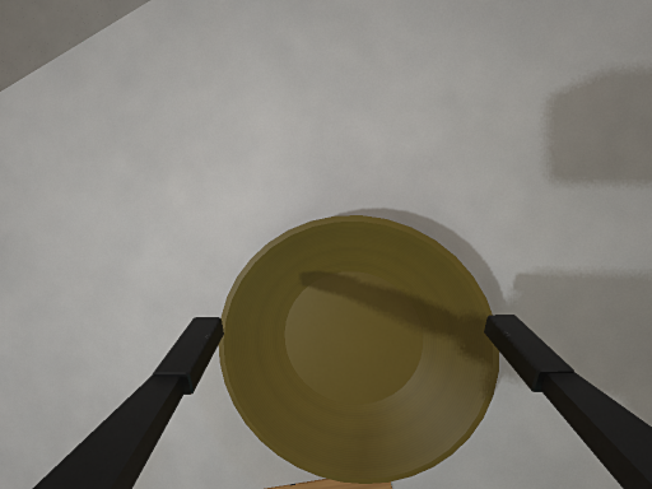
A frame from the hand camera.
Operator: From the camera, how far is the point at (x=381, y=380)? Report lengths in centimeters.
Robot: around 16.5 centimeters
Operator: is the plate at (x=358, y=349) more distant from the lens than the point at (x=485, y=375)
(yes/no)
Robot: yes
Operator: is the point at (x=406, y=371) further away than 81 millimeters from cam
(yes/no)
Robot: yes
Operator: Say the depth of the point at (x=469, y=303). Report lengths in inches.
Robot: around 5.5 inches
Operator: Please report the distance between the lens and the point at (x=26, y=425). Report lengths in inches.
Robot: around 8.0 inches
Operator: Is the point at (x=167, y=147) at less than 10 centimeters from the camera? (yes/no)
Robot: no
